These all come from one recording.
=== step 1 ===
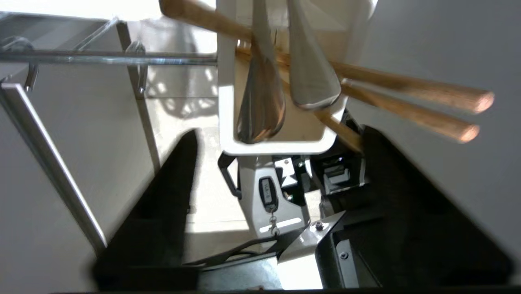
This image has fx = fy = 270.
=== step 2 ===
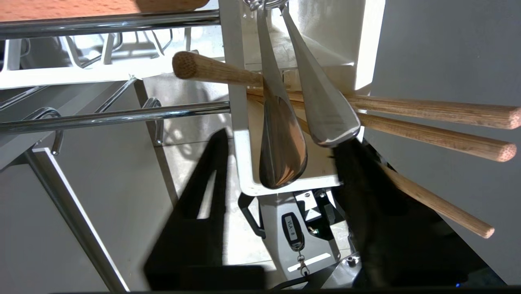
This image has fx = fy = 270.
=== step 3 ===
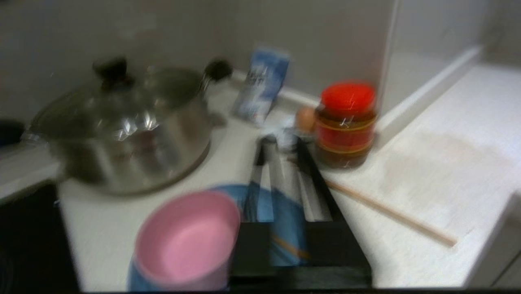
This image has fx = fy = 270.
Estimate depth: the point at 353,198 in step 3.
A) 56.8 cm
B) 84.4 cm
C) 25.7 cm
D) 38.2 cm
D) 38.2 cm
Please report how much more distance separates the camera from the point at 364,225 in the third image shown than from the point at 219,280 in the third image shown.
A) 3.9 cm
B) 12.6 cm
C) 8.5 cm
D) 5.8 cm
C) 8.5 cm
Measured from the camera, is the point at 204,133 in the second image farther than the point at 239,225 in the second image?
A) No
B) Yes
A) No
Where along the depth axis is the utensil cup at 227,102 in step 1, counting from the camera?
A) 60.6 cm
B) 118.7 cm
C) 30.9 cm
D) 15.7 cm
D) 15.7 cm
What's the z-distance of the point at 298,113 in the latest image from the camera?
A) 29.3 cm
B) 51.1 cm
B) 51.1 cm
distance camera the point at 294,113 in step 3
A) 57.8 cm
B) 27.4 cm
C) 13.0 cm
A) 57.8 cm
